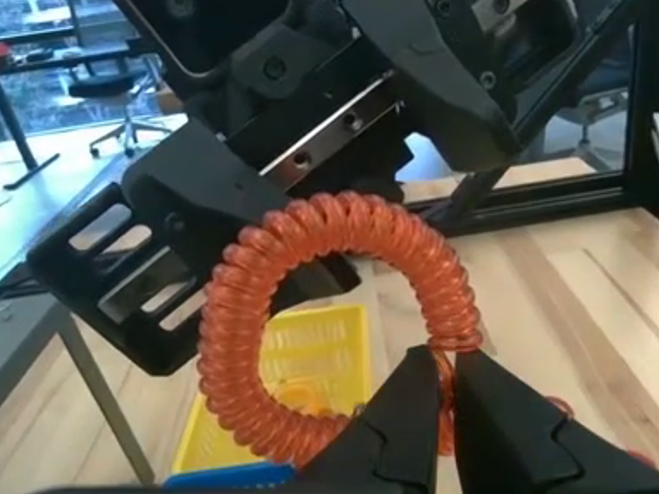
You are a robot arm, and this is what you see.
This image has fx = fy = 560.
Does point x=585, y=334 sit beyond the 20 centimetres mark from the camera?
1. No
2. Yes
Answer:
2
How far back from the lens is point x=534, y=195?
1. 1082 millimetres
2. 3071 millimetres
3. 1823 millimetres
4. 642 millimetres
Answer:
4
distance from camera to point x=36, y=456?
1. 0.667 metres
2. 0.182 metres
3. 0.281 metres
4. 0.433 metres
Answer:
4
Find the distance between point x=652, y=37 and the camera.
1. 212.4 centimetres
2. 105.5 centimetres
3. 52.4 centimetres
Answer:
3
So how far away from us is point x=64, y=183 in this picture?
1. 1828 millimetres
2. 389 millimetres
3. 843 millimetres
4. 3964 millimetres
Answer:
4
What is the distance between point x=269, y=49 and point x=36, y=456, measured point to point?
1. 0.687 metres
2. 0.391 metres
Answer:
2
